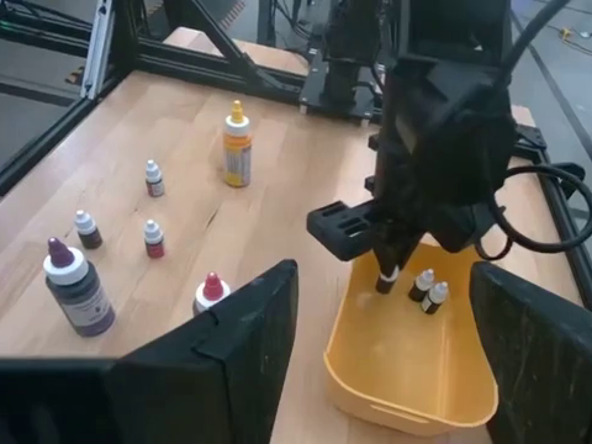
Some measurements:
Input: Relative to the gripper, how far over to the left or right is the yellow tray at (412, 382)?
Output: Best guess: 59 millimetres to the right.
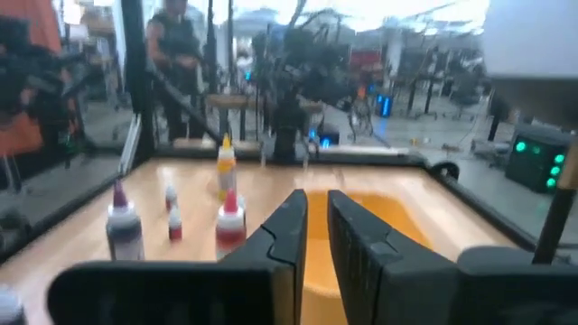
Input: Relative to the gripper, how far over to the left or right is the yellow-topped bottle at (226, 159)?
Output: Best guess: 123 millimetres to the left.
